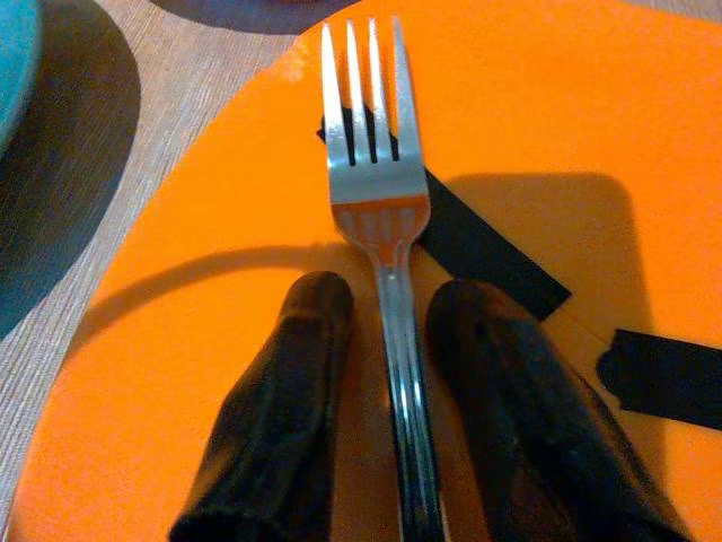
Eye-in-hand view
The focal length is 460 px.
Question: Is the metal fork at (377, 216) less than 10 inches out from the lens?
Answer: yes

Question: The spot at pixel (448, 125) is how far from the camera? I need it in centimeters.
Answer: 12.0 centimeters

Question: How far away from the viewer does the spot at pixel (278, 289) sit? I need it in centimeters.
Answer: 10.4 centimeters

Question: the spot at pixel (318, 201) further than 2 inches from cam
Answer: yes

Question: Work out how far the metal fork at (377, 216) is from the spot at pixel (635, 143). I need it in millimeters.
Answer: 68 millimeters

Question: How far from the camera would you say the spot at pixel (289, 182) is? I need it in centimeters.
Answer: 11.6 centimeters

